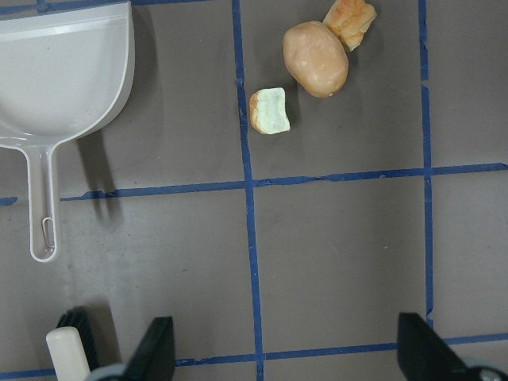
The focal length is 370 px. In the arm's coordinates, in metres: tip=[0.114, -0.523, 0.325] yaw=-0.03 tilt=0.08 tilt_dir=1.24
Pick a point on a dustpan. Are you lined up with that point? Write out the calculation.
Dustpan: at (67, 61)
Going straight down, the gripper lands at: (259, 226)
Error right in the image ≈ -0.236 m
Error up in the image ≈ 0.215 m
Image right, in the arm's axes = (cos(yaw), sin(yaw)) = (cos(-0.03), sin(-0.03)) = (1.000, -0.030)
Image up, in the arm's axes = (-sin(yaw), cos(yaw)) = (0.030, 1.000)
Move = error right × image right + error up × image up = -0.236 × (1.000, -0.030) + 0.215 × (0.030, 1.000) = (-0.230, 0.222) m
Goal = tip + move = (0.114, -0.523) + (-0.230, 0.222) = (-0.116, -0.301) m
Length of the move = √((-0.230)² + 0.222²) = 0.320 m
Lined up (within 0.02 m)? 0.320 ≥ 0.02, so no
